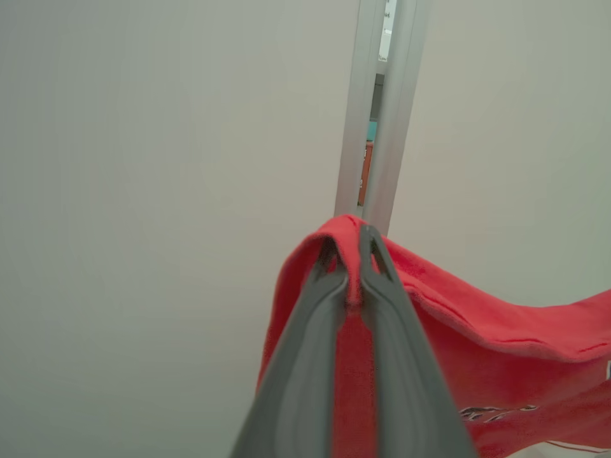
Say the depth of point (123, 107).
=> Point (123, 107) sits about 310 millimeters away.
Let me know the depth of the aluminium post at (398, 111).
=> Around 376 millimeters.
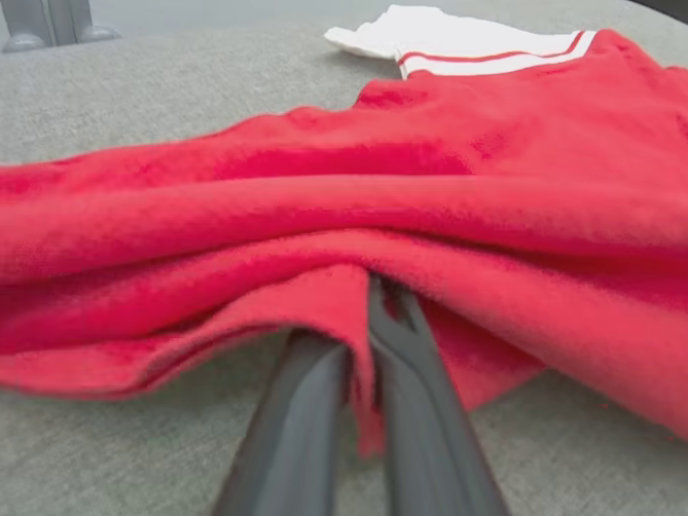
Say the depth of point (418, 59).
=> Point (418, 59) sits about 249 millimeters away.
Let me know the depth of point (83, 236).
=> Around 106 millimeters.
